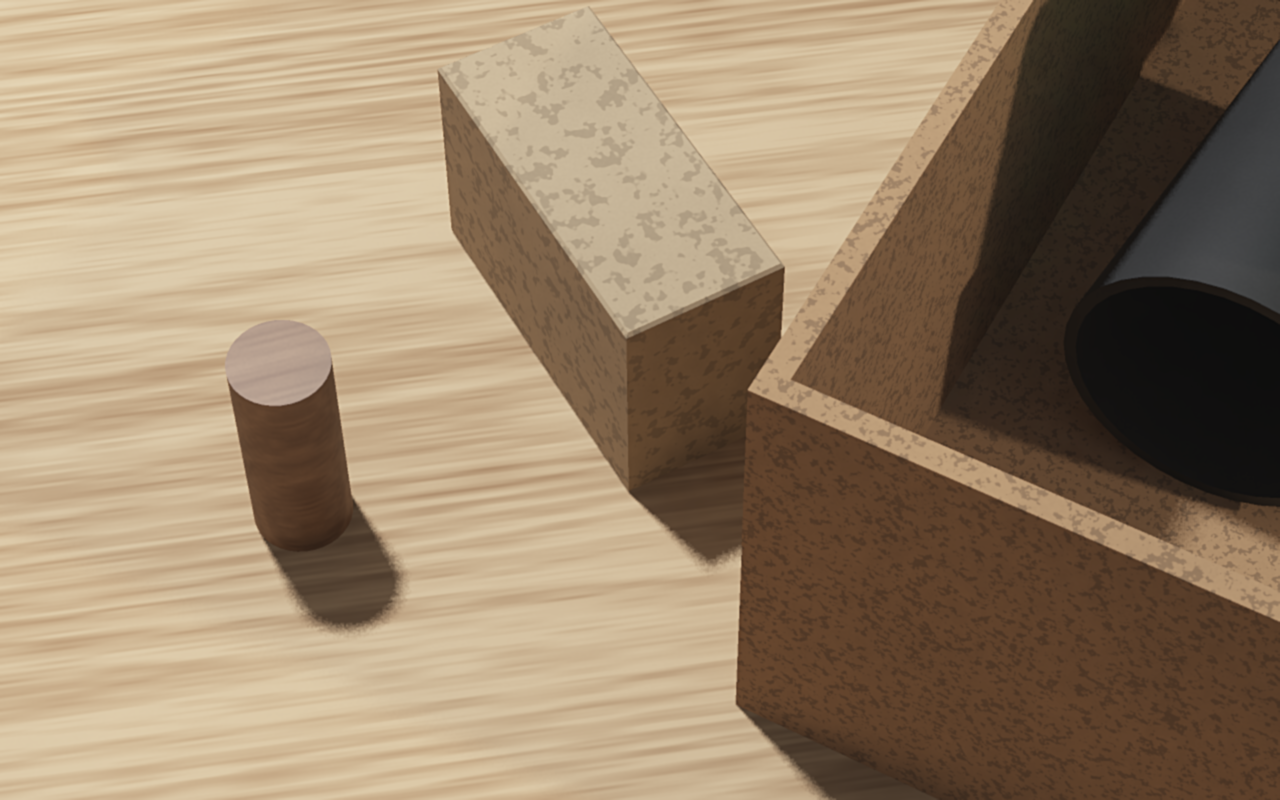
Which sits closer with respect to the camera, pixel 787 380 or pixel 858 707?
pixel 787 380

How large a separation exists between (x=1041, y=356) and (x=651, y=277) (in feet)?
0.368

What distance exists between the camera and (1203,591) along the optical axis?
1.855 ft

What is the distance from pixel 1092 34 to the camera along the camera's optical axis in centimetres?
71.9

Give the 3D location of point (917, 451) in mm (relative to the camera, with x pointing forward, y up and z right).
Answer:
(583, -10, 52)

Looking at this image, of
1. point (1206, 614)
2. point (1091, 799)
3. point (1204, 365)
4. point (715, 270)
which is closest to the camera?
point (1206, 614)

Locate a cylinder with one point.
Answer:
(290, 434)

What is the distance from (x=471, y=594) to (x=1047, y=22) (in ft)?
0.600

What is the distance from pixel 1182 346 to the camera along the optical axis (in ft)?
2.392

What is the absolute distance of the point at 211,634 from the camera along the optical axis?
2.297 feet

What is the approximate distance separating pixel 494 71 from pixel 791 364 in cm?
15.4

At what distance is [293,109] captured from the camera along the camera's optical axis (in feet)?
2.597

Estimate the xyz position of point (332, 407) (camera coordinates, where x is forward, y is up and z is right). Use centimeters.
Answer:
(68.0, -0.2, -6.8)

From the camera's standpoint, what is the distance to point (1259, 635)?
567 mm

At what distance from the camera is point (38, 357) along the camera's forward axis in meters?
0.746

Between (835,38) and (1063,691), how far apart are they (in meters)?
0.246

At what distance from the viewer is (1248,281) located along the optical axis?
0.662m

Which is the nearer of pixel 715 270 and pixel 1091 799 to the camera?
pixel 1091 799
